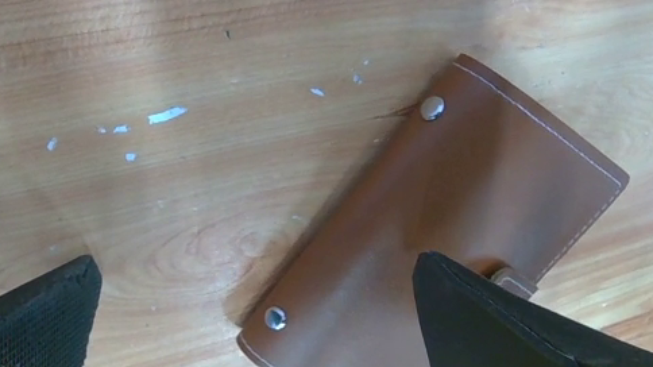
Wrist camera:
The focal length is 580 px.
Are the gripper fingertips closer than 10 centimeters to the card holder at (x=455, y=223)? (Y/N)
Y
